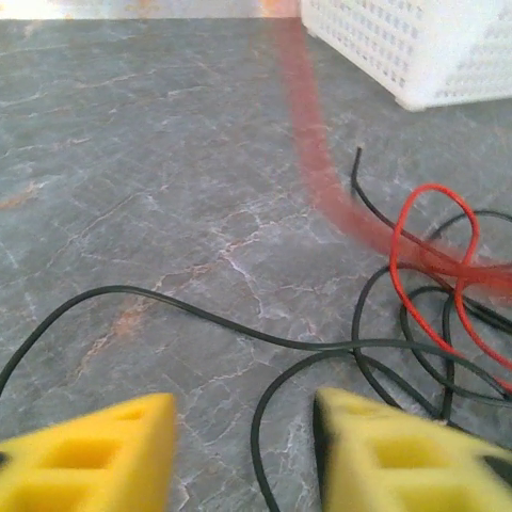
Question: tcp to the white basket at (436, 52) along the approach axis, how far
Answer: 28.2cm.

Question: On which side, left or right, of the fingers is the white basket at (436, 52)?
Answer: Right.

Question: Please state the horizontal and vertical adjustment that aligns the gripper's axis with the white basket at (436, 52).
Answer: Right by 14.6cm, up by 7.4cm.

